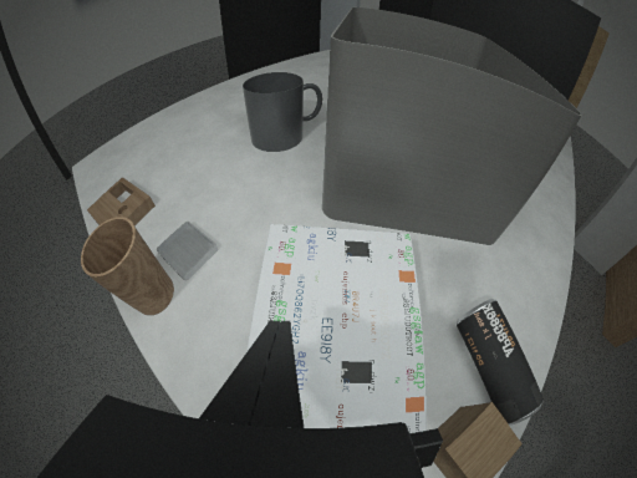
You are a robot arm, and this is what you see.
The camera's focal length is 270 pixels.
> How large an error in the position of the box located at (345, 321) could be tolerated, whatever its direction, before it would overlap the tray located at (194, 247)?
3 inches.
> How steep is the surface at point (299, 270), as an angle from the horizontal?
0°.
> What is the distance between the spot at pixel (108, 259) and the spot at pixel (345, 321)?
10 inches.
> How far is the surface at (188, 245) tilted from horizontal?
0°.
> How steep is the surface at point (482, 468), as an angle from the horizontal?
0°.
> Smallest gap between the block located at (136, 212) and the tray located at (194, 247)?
3 inches.
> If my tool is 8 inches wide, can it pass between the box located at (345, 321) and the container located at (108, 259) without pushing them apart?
No.
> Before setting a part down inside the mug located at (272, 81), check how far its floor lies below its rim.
4 inches.
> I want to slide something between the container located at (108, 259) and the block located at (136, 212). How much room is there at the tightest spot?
3 inches.
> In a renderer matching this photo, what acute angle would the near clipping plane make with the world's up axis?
54°.
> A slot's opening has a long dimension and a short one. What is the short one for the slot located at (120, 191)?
1 inch.
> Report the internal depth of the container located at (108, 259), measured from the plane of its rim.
4 inches.
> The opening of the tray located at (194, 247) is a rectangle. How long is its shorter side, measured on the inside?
2 inches.
